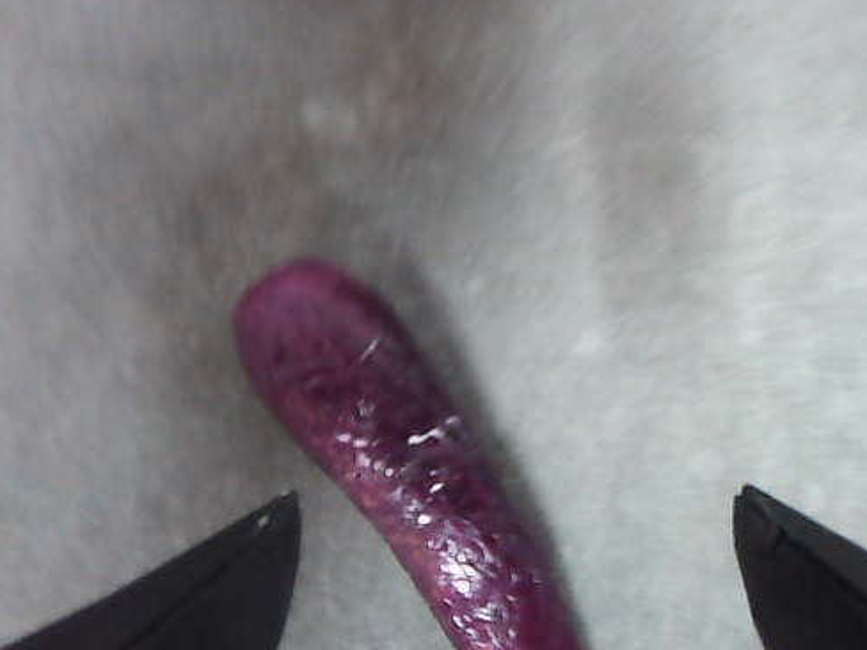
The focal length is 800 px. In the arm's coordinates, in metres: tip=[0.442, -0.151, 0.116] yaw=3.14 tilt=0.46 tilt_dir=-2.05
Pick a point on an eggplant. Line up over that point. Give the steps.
Eggplant: at (411, 485)
Where the gripper would land: (463, 478)
Gap right in the picture ≈ -0.013 m
Gap up in the picture ≈ -0.001 m
Picture right, in the arm's axes = (cos(yaw), sin(yaw)) = (cos(3.14), sin(3.14)) = (-1.000, 0.002)
Picture up, in the arm's axes = (-sin(yaw), cos(yaw)) = (-0.002, -1.000)
Move = gap right × picture right + gap up × picture up = -0.013 × (-1.000, 0.002) + (-0.001) × (-0.002, -1.000) = (0.013, 0.001) m
Target = tip + move = (0.442, -0.151) + (0.013, 0.001) = (0.455, -0.150) m
Distance to move = √(0.013² + 0.001²) = 0.013 m
Lined up already (within 0.02 m)? 0.013 < 0.02, so yes
